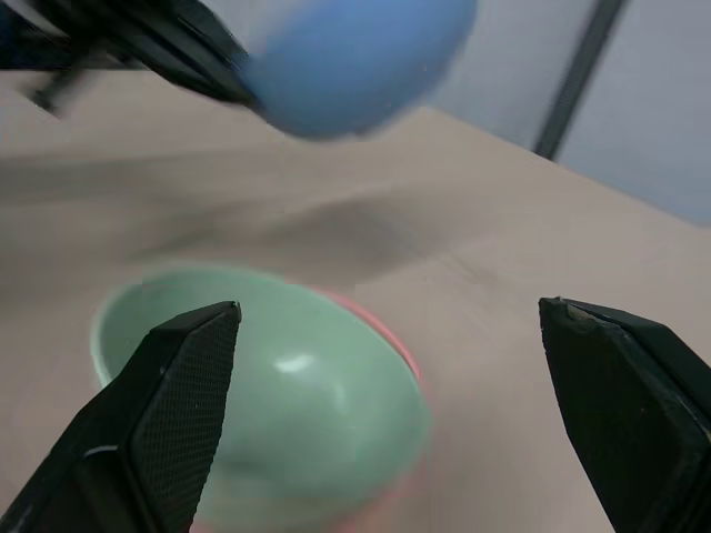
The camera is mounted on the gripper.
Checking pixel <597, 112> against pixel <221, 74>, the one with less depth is pixel <221, 74>.
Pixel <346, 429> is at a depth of twenty-one centimetres.
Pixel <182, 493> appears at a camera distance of seven centimetres.
